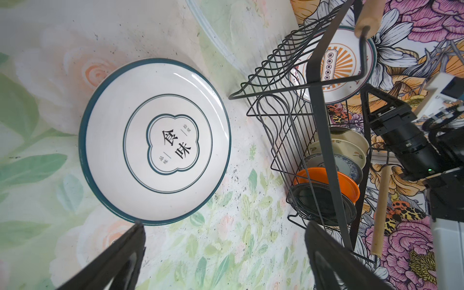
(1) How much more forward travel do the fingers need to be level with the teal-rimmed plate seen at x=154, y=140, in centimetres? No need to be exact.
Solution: 11 cm
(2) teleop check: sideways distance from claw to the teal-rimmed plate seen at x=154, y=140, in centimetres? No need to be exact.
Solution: left 8 cm
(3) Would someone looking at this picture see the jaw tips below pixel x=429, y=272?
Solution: no
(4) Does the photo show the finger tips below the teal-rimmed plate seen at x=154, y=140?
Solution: yes
